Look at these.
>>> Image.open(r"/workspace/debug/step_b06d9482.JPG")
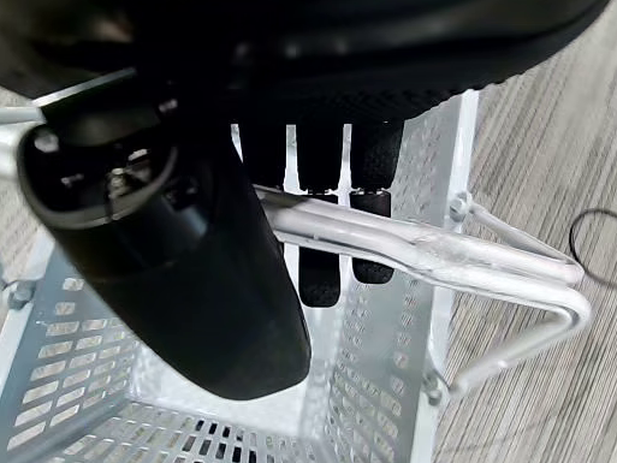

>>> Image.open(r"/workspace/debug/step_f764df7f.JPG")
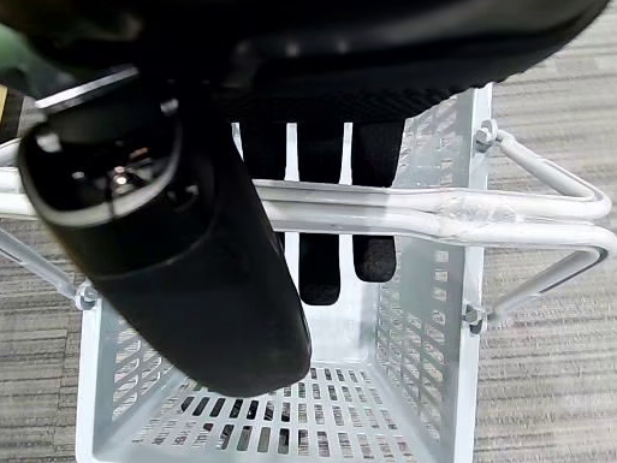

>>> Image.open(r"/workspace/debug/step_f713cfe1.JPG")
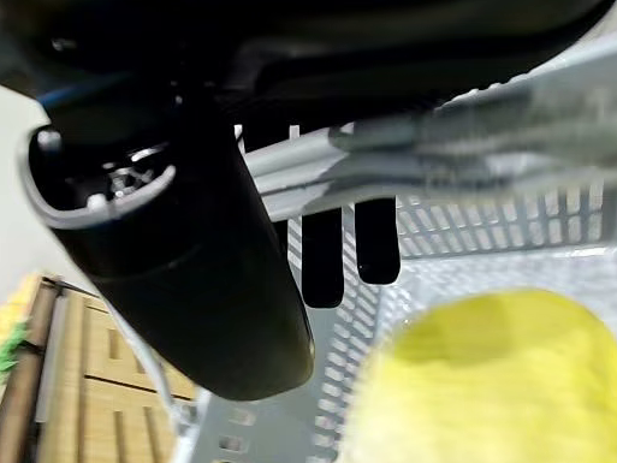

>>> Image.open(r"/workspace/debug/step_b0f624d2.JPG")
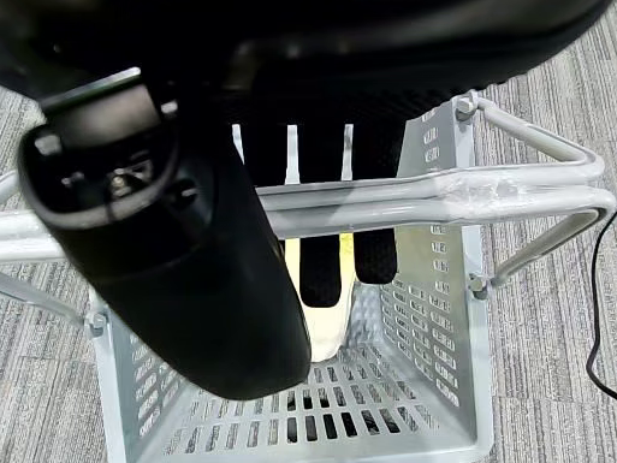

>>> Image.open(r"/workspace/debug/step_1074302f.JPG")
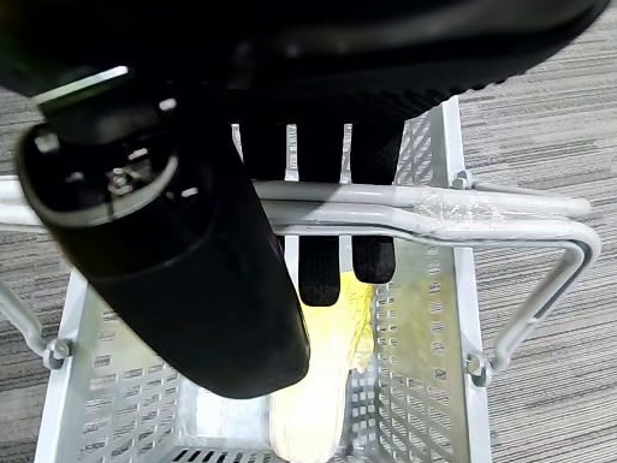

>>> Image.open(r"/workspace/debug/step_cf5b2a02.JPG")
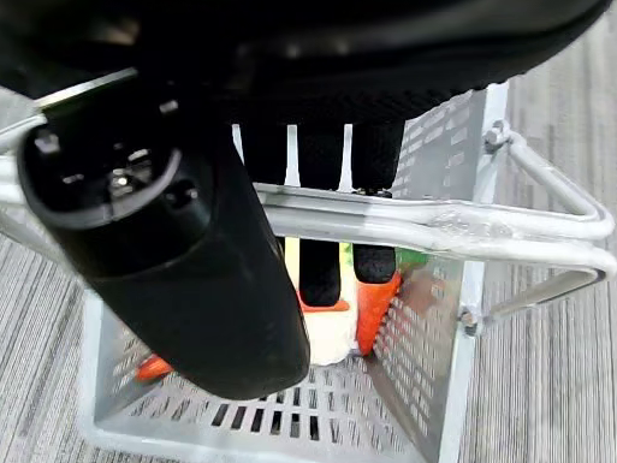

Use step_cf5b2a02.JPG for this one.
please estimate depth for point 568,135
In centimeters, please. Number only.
74.0
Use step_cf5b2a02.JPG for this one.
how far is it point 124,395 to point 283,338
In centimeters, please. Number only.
29.1
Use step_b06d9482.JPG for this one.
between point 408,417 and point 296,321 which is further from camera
point 408,417
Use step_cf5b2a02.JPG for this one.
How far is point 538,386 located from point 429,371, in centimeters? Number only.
40.4
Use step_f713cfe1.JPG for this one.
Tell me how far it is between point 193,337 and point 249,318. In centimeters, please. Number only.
1.1
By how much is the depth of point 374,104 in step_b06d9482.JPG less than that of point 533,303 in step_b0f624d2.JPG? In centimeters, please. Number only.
57.5
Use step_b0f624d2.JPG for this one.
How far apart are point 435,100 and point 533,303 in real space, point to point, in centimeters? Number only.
69.9
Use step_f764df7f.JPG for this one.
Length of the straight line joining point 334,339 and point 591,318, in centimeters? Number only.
44.6
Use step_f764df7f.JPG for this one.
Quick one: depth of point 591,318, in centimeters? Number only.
61.4
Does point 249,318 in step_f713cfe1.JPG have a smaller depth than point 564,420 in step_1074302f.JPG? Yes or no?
Yes
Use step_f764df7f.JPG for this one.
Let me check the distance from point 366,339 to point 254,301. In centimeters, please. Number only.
43.9
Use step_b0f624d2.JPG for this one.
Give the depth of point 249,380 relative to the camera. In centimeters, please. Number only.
8.0
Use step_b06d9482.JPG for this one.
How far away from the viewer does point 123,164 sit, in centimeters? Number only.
5.3
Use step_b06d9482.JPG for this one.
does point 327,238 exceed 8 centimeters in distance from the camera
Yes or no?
Yes
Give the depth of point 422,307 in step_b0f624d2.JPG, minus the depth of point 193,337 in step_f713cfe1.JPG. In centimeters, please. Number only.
28.9
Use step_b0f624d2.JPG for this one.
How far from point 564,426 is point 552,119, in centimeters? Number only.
58.2
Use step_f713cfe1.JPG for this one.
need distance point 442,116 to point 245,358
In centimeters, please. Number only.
7.5
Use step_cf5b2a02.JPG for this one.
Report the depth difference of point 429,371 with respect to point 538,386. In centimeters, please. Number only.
-28.1
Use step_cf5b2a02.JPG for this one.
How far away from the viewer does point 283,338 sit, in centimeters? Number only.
6.8
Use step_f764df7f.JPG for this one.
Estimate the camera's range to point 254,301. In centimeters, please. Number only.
7.0
